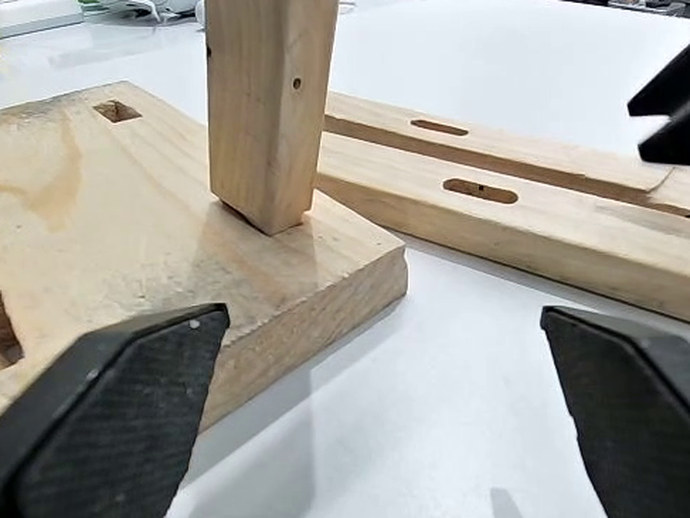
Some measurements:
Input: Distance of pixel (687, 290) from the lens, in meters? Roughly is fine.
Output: Depth: 0.13 meters.
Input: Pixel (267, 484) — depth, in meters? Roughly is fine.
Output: 0.10 meters from the camera.
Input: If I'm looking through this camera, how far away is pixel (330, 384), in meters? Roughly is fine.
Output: It's 0.12 meters away.
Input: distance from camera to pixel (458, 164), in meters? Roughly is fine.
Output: It's 0.19 meters away.
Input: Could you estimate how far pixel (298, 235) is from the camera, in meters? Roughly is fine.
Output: Looks like 0.14 meters.
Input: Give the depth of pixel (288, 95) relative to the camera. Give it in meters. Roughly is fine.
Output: Roughly 0.12 meters from the viewpoint.
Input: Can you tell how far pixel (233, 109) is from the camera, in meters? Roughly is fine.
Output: It's roughly 0.13 meters from the lens.
